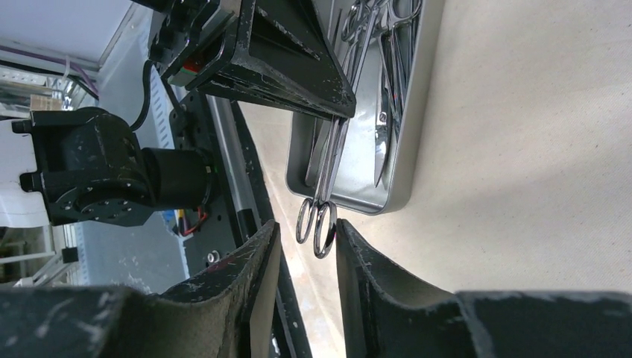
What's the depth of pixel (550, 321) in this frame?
32 mm
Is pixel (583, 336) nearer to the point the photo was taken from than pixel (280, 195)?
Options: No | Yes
Yes
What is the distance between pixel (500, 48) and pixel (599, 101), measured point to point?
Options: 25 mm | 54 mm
54 mm
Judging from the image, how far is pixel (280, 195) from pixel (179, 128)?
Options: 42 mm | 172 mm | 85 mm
172 mm
